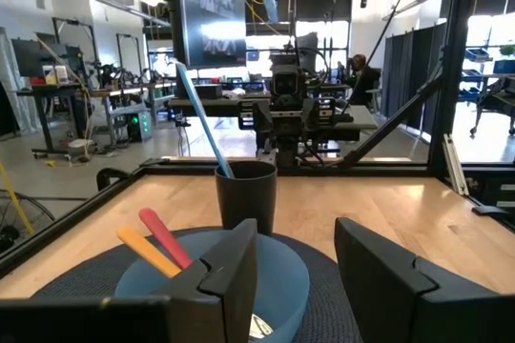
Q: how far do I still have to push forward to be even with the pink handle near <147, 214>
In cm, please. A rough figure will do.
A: around 21 cm
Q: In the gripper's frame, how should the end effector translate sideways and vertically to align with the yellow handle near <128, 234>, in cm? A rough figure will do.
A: left by 15 cm, down by 11 cm
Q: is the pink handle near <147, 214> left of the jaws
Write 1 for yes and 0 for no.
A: 1
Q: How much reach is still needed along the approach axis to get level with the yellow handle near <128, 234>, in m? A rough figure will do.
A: around 0.18 m
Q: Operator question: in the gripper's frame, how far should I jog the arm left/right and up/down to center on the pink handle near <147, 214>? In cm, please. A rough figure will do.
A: left by 14 cm, down by 10 cm
